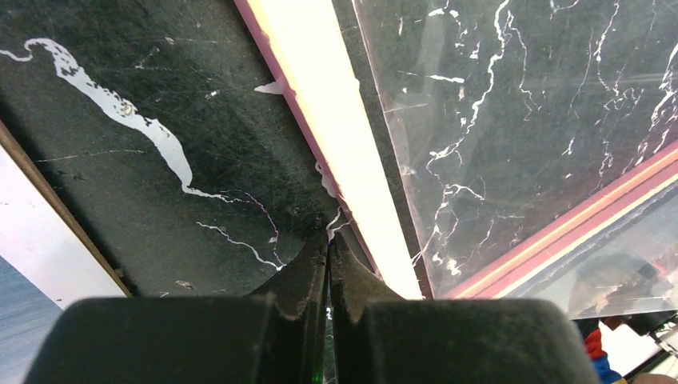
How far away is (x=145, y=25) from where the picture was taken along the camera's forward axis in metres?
0.073

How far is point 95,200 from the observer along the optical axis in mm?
93

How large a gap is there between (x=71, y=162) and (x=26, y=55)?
2.6 centimetres

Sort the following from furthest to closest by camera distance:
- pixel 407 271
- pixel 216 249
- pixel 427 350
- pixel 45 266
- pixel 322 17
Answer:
1. pixel 407 271
2. pixel 216 249
3. pixel 45 266
4. pixel 322 17
5. pixel 427 350

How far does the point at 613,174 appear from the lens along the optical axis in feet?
0.880

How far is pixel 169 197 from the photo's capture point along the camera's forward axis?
103 millimetres

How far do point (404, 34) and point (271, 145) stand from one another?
0.052 metres

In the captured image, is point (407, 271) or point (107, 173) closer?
point (107, 173)

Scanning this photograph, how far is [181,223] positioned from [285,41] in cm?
6.9

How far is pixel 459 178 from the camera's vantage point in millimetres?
169

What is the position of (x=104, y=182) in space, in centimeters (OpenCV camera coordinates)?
(-6.1, -0.3, 9.1)

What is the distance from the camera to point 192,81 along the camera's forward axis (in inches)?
3.34

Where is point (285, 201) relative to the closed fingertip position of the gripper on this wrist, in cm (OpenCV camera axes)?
(-1.5, -1.6, -2.3)

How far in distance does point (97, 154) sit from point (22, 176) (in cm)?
1.5

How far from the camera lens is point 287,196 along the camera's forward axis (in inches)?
4.92

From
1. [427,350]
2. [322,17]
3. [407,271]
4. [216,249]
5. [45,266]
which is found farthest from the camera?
[407,271]

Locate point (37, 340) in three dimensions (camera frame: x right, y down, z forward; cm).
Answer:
(-9.5, 4.7, 11.0)

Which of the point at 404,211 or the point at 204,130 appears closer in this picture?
the point at 204,130

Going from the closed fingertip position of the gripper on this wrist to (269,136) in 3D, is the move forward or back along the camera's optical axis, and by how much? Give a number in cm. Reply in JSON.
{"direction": "back", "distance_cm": 4.4}

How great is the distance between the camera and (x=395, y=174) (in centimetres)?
14.5

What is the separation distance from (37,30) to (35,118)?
19 millimetres

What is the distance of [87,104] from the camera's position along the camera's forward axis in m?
0.078

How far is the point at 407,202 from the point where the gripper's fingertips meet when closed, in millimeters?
42

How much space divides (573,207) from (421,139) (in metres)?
0.208

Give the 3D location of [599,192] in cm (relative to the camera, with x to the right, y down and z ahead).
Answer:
(21.6, -0.3, 27.6)

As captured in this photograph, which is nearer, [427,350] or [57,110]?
[427,350]

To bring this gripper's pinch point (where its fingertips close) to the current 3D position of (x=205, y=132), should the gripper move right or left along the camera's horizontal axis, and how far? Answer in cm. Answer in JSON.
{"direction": "left", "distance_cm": 3.3}
